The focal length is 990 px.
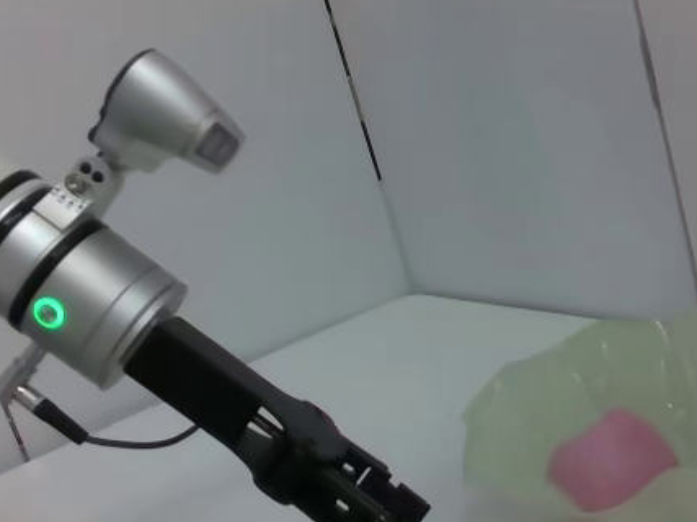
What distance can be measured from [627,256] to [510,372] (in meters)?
0.220

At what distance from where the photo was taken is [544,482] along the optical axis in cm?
46.6

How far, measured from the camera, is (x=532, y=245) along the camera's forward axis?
82.4 cm

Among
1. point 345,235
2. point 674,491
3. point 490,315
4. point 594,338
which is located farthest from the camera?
point 345,235

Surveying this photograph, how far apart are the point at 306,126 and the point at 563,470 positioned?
1.917ft

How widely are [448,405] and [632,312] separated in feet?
0.538

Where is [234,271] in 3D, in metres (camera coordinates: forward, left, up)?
(0.966, 0.110, -0.010)

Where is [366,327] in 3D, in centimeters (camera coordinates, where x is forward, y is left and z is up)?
(97.4, -1.8, -6.5)

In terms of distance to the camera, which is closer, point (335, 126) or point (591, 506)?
point (591, 506)

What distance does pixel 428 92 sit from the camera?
874 mm

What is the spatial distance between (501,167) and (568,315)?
137 mm

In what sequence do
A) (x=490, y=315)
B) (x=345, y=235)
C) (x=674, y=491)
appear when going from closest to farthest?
(x=674, y=491)
(x=490, y=315)
(x=345, y=235)

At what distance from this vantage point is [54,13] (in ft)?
2.858

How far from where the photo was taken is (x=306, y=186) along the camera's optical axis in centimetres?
98.8

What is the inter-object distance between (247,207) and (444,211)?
19.2 centimetres

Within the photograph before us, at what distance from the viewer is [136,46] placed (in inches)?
35.57

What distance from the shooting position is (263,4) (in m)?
0.948

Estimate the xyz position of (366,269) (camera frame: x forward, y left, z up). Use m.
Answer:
(1.027, -0.019, -0.009)

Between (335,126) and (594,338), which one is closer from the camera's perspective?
(594,338)

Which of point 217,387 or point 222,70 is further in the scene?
point 222,70

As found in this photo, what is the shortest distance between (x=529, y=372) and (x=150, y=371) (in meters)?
0.227

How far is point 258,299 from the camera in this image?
98.0 cm

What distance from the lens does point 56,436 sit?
914 millimetres
